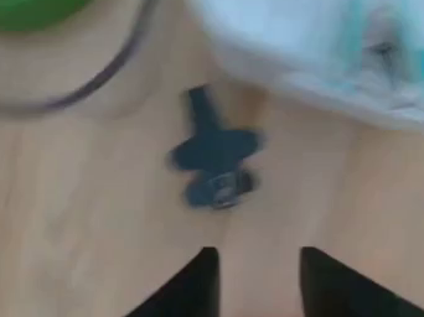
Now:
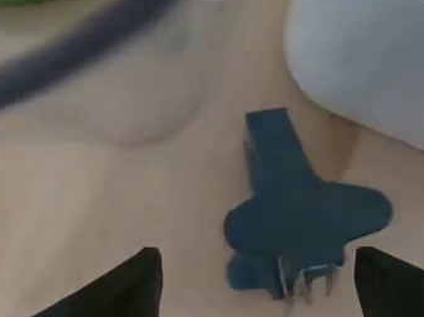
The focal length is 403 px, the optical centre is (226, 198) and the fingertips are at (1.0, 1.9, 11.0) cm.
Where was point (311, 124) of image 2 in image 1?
[230, 92]
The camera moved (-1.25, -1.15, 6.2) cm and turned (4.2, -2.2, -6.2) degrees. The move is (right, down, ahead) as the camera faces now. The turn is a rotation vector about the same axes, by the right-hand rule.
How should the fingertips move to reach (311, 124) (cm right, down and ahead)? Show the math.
Match in image 1: (230, 92)
Lens distortion: small
Without the rotation = (230, 92) rotated by (-4.2, 2.2, 6.2) degrees = (255, 125)
Disparity in x = 255 - 311 = -56 px
Pixels from centre = 255 - 226 = 29 px
Depth = (focal length · move right - pixels from centre · move ahead) / disparity = (403 · (-1.25) - 29 · 6.2) / (-56) = (-503.75 - 179.8) / (-56) = -683.55 / (-56) = 12.2 cm
Right of the camera = (x - centre x) · depth / focal length = (311 - 226) · 12.2 / 403 = 2.6 cm
Down from the camera = (y - centre y) · depth / focal length = (124 - 198) · 12.2 / 403 = -2.2 cm
Offset = (right, down, depth) - fingertips = (2.6, -2.2, 12.2) - (1.0, 1.9, 11.0) = (1.6, -4.1, 1.2) cm
Between the fingers? no
